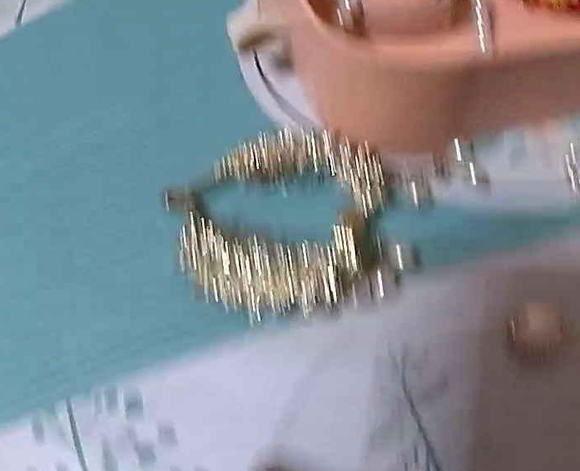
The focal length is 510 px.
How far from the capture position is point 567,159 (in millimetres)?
173

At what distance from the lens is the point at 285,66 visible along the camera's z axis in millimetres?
207

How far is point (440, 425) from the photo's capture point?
0.134 m

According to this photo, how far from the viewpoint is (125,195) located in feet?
0.611

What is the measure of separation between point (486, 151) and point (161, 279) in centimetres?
12.2

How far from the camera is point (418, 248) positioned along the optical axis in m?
0.161

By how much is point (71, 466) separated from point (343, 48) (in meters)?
0.150

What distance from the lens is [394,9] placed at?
0.191 meters

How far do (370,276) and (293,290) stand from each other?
0.084 ft

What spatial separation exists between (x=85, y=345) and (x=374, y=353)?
0.096m

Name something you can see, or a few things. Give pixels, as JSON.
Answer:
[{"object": "gold chain", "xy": [272, 239]}]

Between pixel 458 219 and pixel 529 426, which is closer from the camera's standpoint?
pixel 529 426

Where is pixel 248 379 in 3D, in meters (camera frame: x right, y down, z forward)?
(-0.013, 0.042, 0.148)

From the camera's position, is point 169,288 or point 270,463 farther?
point 169,288

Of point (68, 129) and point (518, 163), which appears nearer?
point (518, 163)

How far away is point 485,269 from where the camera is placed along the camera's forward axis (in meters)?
0.155

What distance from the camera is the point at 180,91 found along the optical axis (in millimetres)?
208

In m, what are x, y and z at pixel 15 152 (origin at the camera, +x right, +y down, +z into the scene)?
(-0.126, -0.044, 0.209)
